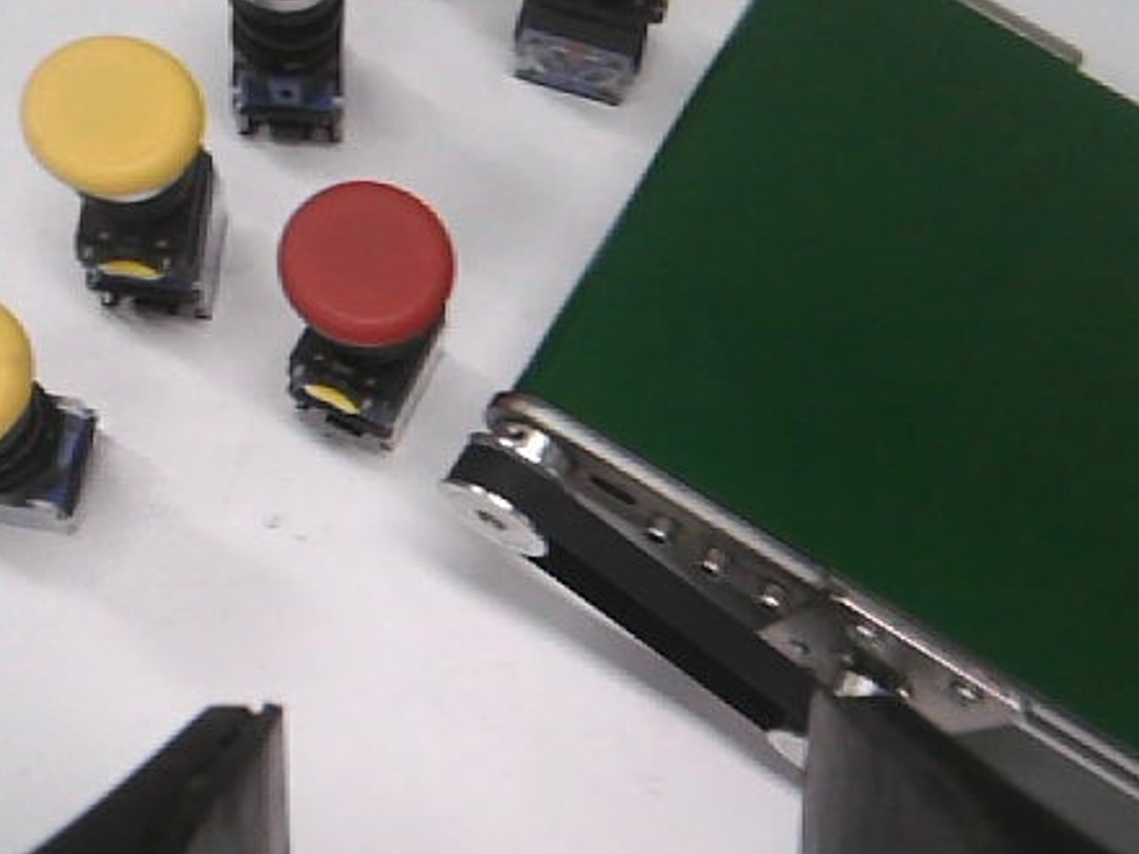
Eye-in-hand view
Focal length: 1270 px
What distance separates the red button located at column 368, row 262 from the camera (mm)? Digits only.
272
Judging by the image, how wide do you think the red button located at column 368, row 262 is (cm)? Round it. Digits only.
4
